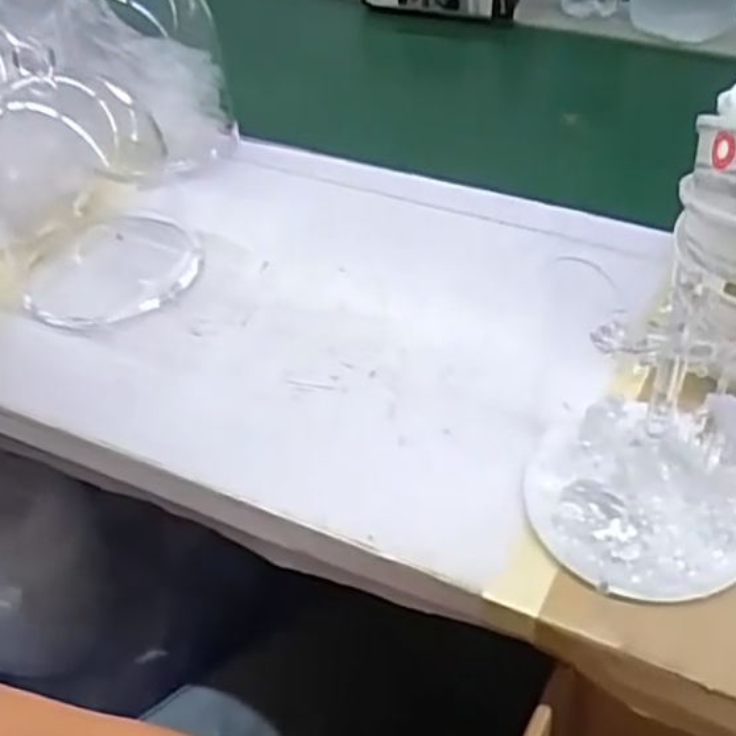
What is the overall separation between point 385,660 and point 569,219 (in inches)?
17.10

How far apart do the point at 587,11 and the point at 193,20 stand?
39.2 centimetres

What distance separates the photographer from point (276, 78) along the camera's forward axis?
3.822 ft

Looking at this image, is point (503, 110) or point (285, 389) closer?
point (285, 389)

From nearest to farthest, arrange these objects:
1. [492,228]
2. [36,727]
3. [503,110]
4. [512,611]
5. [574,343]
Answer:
[36,727], [512,611], [574,343], [492,228], [503,110]

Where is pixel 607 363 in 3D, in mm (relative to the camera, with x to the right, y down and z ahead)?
(147, -3, 544)

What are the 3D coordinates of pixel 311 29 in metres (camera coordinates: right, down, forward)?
(-0.065, -0.398, 1.073)

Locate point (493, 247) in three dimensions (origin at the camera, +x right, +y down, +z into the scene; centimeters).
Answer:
(9.4, -9.0, 67.0)

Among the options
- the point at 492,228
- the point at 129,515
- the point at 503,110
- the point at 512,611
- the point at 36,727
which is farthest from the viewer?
the point at 503,110

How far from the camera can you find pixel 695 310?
0.431 metres

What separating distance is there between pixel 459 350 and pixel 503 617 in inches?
8.05

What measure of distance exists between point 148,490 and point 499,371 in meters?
0.234

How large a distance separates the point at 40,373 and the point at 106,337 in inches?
2.84

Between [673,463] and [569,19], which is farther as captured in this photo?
[569,19]

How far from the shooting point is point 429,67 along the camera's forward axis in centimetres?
100.1

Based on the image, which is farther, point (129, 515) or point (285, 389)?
point (129, 515)

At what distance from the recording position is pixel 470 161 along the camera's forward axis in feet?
3.545

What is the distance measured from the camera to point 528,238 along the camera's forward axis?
67.3 cm

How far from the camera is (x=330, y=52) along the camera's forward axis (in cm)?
108.1

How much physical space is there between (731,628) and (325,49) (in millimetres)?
859

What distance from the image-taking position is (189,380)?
61.9 cm

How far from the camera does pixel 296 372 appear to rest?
590mm

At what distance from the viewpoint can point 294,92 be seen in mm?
1161
